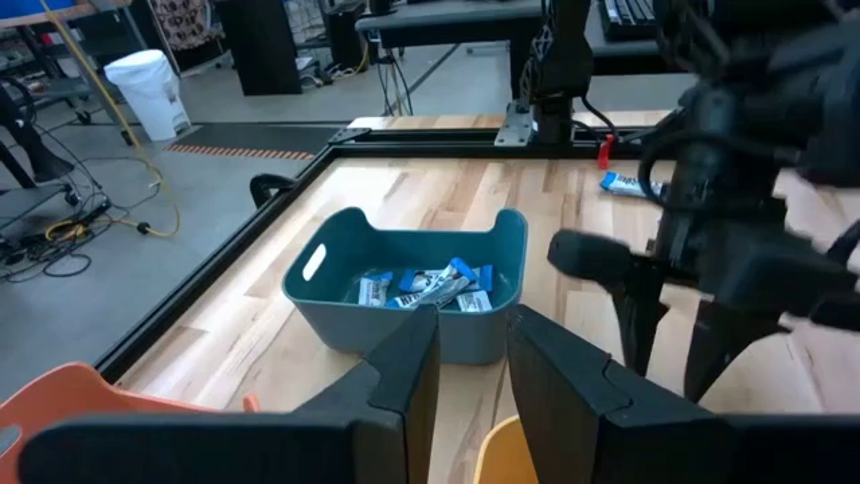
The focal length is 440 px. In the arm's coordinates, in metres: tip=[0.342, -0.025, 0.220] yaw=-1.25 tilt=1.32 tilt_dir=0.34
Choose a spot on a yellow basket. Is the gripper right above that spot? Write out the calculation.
Yellow basket: pixel (505, 441)
Going straight down, the gripper lands: below the picture
Offset right in the picture ≈ 0.014 m
Offset up in the picture ≈ 0.059 m
Picture right, in the arm's axes = (cos(yaw), sin(yaw)) = (cos(-1.25), sin(-1.25)) = (0.315, -0.949)
Picture up, in the arm's axes = (-sin(yaw), cos(yaw)) = (0.949, 0.315)
Move = offset right · picture right + offset up · picture up = 0.014 · (0.315, -0.949) + 0.059 · (0.949, 0.315) = (0.060, 0.005) m
Goal = tip + move = (0.342, -0.025) + (0.060, 0.005) = (0.402, -0.020) m
Length of the move = √(0.060² + 0.005²) = 0.060 m
Lined up (within 0.02 m)? 0.060 ≥ 0.02, so no
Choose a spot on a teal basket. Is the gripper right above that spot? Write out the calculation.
Teal basket: pixel (368, 250)
Going straight down, the gripper lands: below the picture
Offset right in the picture ≈ -0.100 m
Offset up in the picture ≈ 0.309 m
Picture right, in the arm's axes = (cos(yaw), sin(yaw)) = (cos(-1.25), sin(-1.25)) = (0.315, -0.949)
Picture up, in the arm's axes = (-sin(yaw), cos(yaw)) = (0.949, 0.315)
Move = offset right · picture right + offset up · picture up = -0.100 · (0.315, -0.949) + 0.309 · (0.949, 0.315) = (0.262, 0.192) m
Goal = tip + move = (0.342, -0.025) + (0.262, 0.192) = (0.604, 0.167) m
Length of the move = √(0.262² + 0.192²) = 0.325 m
Lined up (within 0.02 m)? 0.325 ≥ 0.02, so no
